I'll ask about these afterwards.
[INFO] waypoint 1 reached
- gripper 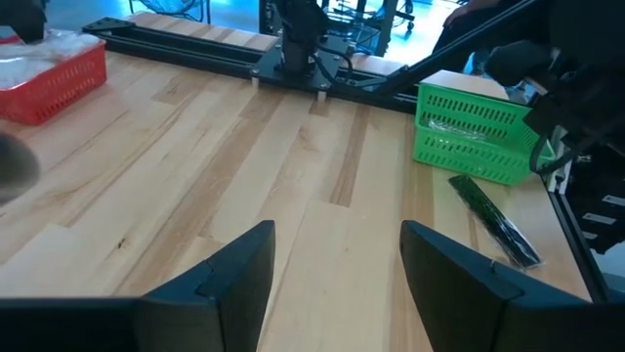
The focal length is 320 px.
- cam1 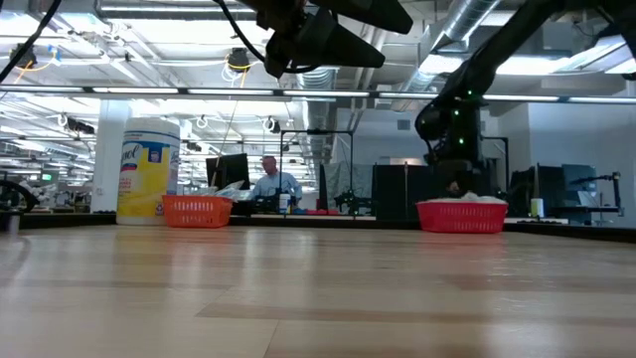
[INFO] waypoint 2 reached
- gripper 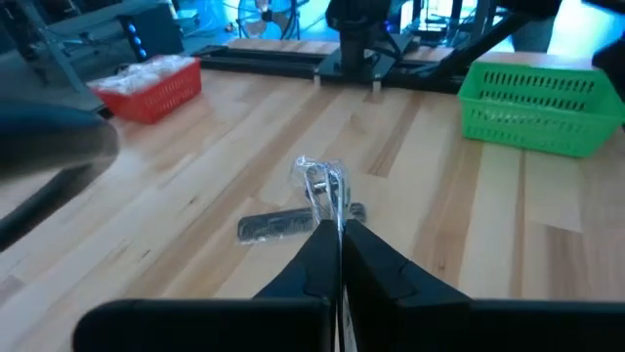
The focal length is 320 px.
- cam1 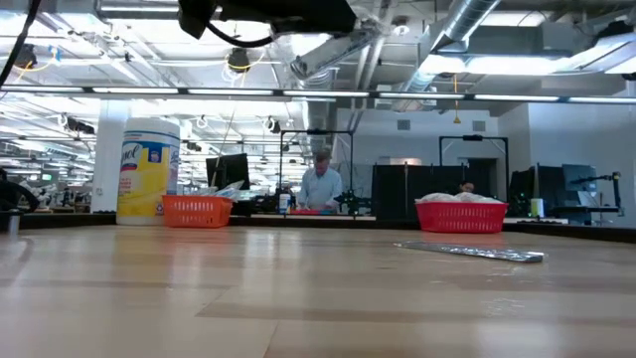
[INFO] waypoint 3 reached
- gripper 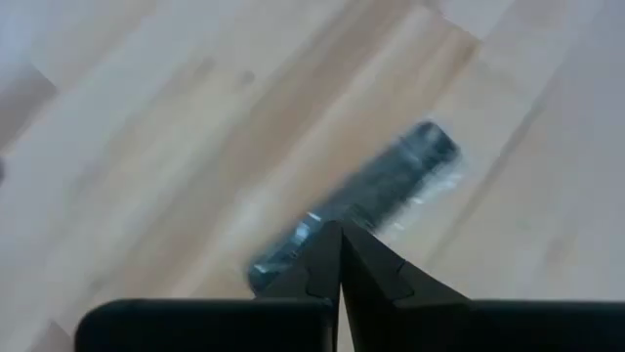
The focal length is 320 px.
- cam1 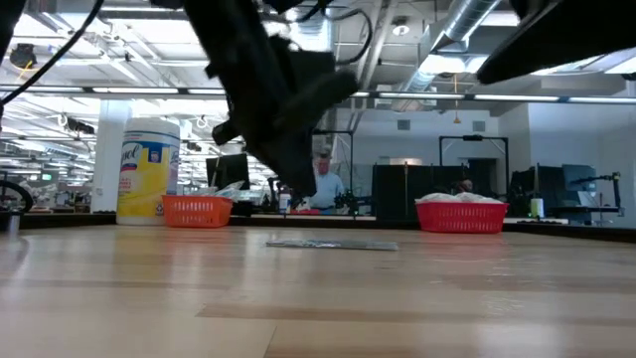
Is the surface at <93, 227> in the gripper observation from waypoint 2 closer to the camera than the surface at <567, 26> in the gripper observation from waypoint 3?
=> no
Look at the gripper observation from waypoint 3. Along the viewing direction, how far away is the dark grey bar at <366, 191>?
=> 16.4 cm
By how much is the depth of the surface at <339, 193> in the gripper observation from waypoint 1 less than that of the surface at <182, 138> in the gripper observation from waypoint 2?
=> 11.7 cm
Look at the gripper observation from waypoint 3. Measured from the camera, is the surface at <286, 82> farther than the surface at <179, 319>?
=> yes
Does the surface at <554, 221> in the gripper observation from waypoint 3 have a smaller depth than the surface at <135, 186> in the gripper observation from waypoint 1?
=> yes
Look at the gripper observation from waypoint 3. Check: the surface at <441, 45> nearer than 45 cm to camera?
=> yes
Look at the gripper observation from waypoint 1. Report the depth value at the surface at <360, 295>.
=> 26.9 cm
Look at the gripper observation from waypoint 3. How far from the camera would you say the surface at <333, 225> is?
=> 10.1 cm
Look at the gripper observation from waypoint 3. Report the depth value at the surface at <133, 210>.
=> 16.5 cm
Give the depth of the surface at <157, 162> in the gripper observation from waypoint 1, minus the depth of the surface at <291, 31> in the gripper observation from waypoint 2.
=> -286.4 cm
